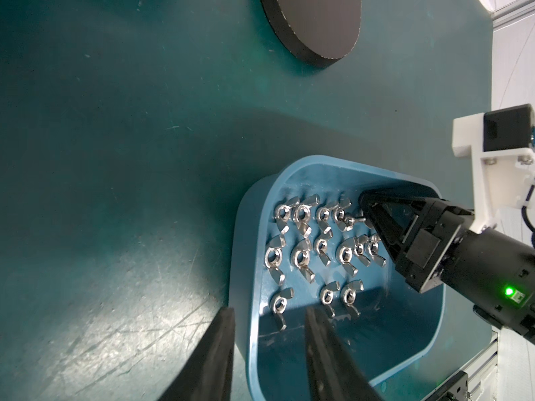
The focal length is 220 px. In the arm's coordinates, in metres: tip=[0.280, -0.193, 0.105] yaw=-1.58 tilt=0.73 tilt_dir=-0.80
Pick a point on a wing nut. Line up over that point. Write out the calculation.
Wing nut: at (349, 220)
Where the gripper would land: (207, 267)
Error right in the picture ~ 0.156 m
Error up in the picture ~ 0.027 m
Picture right, in the arm's axes = (cos(yaw), sin(yaw)) = (cos(-1.58), sin(-1.58)) = (-0.009, -1.000)
Picture up, in the arm's axes = (-sin(yaw), cos(yaw)) = (1.000, -0.009)
Move = error right * picture right + error up * picture up = 0.156 * (-0.009, -1.000) + 0.027 * (1.000, -0.009) = (0.026, -0.156) m
Goal = tip + move = (0.280, -0.193) + (0.026, -0.156) = (0.306, -0.349) m
Distance to move = sqrt(0.026**2 + (-0.156)**2) = 0.158 m
Lined up already (within 0.02 m)? 0.158 >= 0.02, so no
